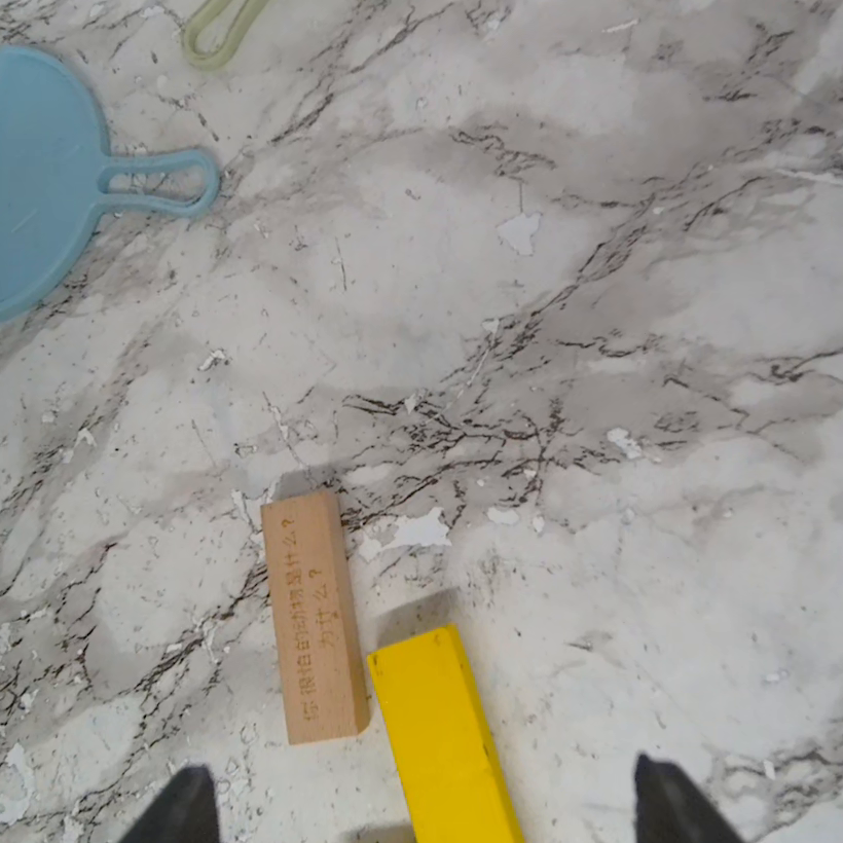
The width across the tan block at (312,617) works out to 29mm.
The camera's distance to the tan block at (312,617) comes out to 234mm.
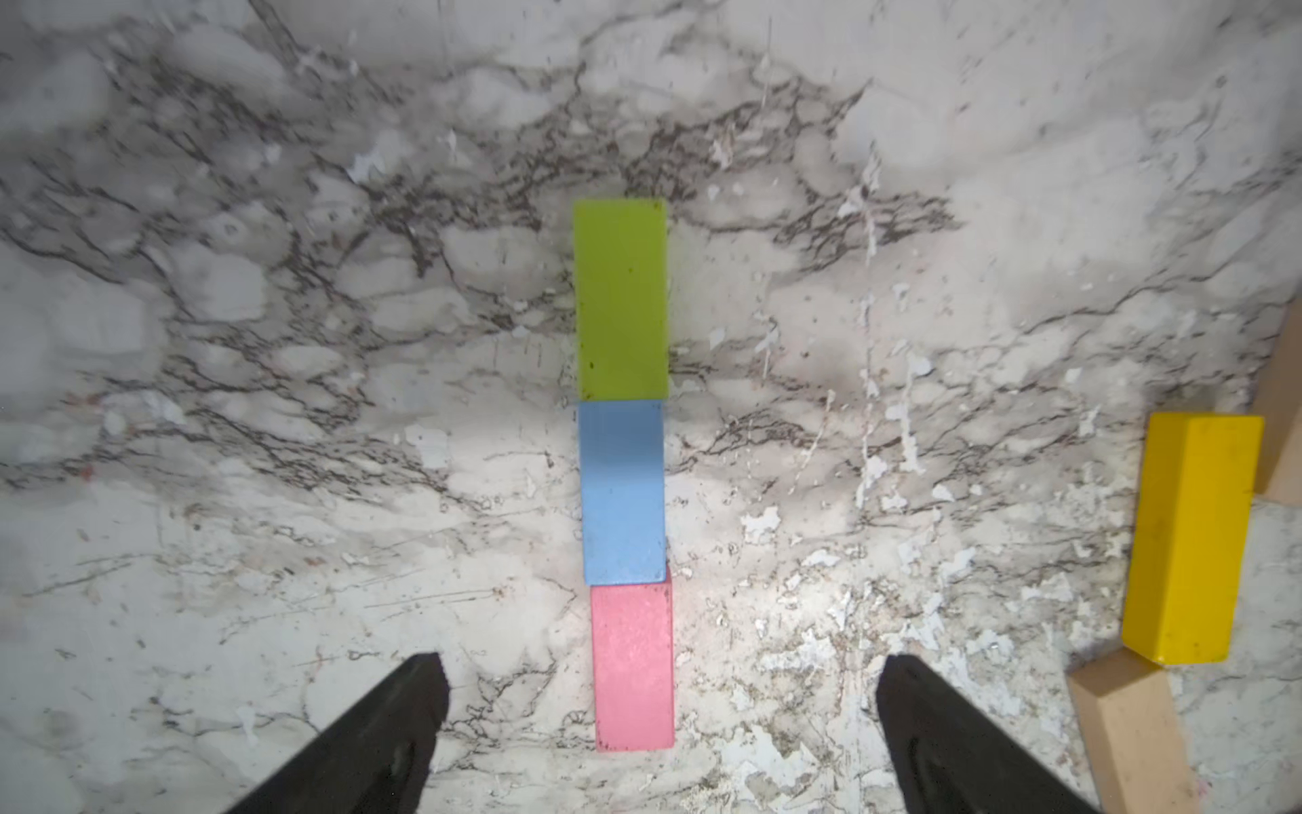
The width across the pink block at (632,711) works out to 28mm.
The camera's distance to the pink block at (632,711) comes out to 158mm.
